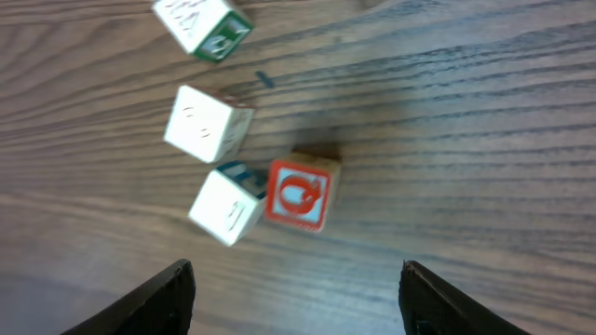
1. Of point column 399, row 48 and point column 75, row 156, which lies nearer to the camera?
point column 399, row 48
2. Please report the distance between the lens and point column 390, row 247. Answer in m.
0.165
3. Need the closer of point column 437, row 301 and point column 529, row 90 to the camera.
point column 437, row 301
4. From the camera's point of view, is point column 542, row 316 more than 0.08 meters away? Return a boolean.
True
5. I'd like the distance from the camera to point column 593, row 249. Answer in m.
0.140
6. Quick check: how far is point column 437, row 301 from point column 399, row 48 (m)?
0.119
